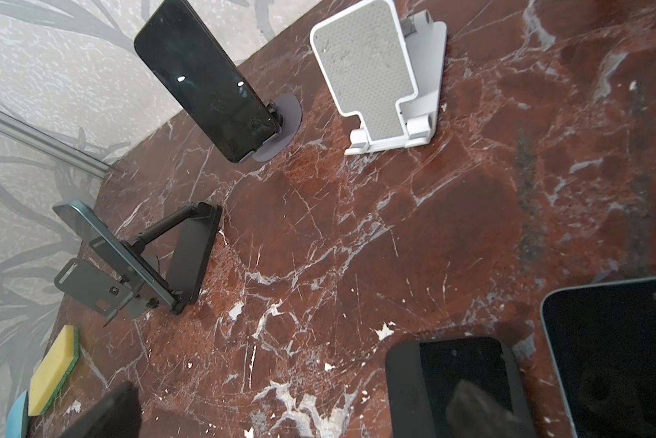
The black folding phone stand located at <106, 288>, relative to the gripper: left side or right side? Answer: left
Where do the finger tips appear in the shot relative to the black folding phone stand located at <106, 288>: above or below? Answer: below
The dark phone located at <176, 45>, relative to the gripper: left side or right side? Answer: left
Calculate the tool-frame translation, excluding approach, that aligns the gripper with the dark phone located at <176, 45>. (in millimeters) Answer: 102 left; 80 up
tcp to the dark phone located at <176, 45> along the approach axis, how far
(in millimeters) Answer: 274
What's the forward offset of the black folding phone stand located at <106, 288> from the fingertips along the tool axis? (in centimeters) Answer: 26.5
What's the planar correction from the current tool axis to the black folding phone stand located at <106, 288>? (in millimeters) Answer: 228 left; 177 down
